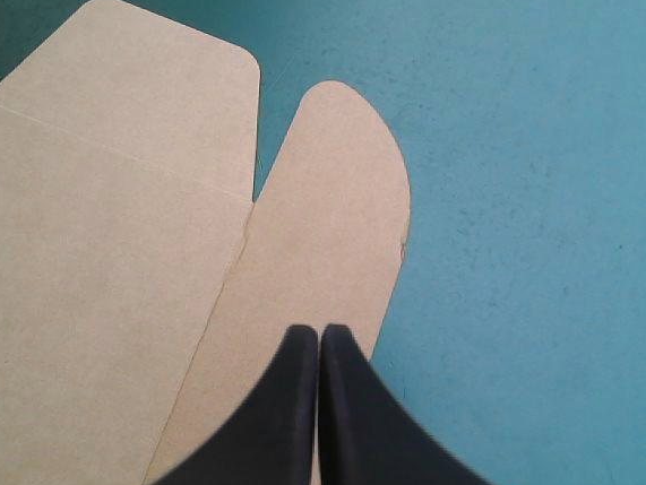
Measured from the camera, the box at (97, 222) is 34.6 centimeters away.
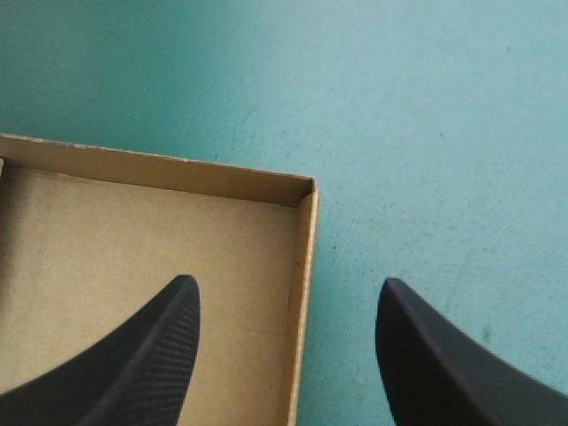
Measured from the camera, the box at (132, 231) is 32.0 centimeters away.
